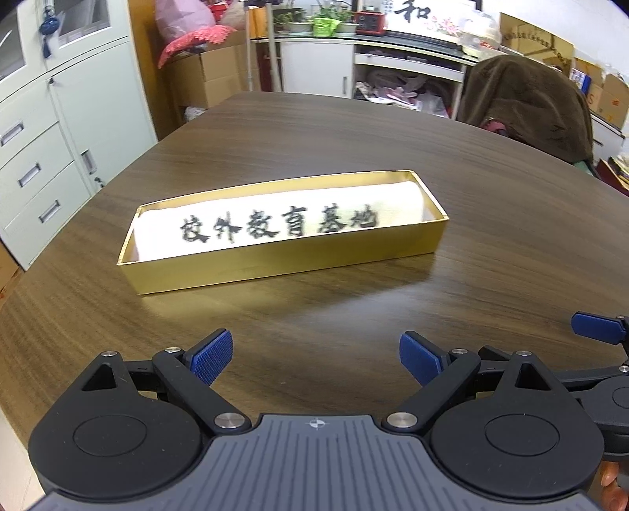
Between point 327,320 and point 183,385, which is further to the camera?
point 327,320

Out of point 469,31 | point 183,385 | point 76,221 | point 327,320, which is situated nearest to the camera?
point 183,385

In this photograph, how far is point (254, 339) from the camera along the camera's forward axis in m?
0.235

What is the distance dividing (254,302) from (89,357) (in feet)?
0.609

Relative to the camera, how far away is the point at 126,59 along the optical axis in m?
0.945

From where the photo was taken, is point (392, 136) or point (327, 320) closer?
point (327, 320)

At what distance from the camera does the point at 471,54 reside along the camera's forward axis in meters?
1.310

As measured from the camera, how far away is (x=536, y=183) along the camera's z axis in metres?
0.414

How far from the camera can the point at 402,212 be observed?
264 mm

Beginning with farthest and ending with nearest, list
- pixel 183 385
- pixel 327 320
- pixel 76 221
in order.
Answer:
pixel 76 221, pixel 327 320, pixel 183 385

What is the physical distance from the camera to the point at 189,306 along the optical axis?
0.259 metres

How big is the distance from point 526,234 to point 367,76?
175.7 centimetres

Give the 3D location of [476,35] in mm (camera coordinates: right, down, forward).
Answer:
(980, -1385, 1186)

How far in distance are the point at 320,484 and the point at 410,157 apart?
46.9cm

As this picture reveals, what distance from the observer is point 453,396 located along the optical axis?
0.069 m

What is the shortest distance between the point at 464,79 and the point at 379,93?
545 mm

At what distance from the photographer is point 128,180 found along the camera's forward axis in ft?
1.367

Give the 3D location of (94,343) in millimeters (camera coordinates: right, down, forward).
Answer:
(-226, 83, 226)

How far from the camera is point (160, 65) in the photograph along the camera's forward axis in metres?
1.398

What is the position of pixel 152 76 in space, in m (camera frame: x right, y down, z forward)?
(-1.146, -1.292, 1.498)

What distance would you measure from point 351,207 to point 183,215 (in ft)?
0.520

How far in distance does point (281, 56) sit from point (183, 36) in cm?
66.0

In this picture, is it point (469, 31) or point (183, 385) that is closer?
point (183, 385)
